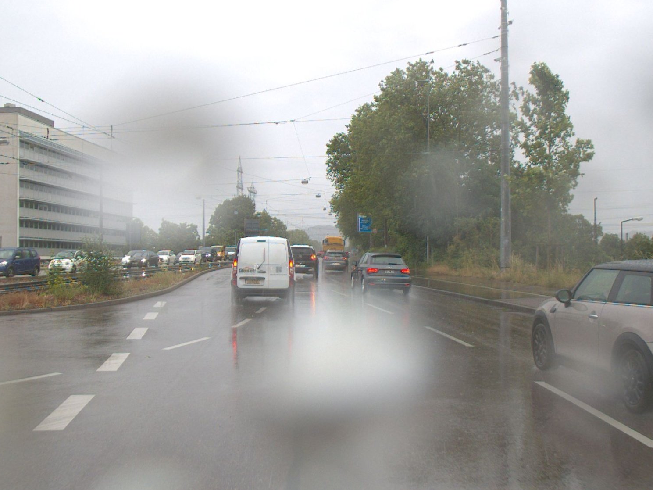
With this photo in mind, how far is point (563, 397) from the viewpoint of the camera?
7515 millimetres

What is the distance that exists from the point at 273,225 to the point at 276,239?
37 cm

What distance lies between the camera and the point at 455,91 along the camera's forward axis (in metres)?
48.0

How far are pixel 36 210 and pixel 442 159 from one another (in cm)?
3208

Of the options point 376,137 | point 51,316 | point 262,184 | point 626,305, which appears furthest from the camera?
point 376,137

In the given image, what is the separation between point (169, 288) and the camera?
74.3 feet

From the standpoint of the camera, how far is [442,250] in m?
44.0

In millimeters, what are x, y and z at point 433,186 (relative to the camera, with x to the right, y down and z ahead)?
(6523, -3411, 43362)

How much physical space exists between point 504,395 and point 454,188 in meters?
36.6

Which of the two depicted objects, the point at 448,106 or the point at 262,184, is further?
the point at 448,106

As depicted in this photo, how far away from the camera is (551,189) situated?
3006 centimetres

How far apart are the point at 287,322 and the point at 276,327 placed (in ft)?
1.09

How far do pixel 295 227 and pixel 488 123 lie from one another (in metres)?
33.2

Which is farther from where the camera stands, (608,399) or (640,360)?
(608,399)

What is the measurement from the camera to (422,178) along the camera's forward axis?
43.4m

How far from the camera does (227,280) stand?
18.3m

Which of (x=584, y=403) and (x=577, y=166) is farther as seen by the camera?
(x=577, y=166)

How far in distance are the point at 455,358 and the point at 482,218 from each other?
29.2 meters

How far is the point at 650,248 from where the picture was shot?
2240 centimetres

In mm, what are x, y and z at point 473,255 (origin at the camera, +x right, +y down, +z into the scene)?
(7709, 502, 37394)

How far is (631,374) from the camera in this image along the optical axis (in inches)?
280

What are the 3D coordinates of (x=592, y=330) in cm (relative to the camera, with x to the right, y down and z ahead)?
(294, 90, 791)

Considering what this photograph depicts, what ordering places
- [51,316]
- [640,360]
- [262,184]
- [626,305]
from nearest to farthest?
1. [640,360]
2. [626,305]
3. [51,316]
4. [262,184]
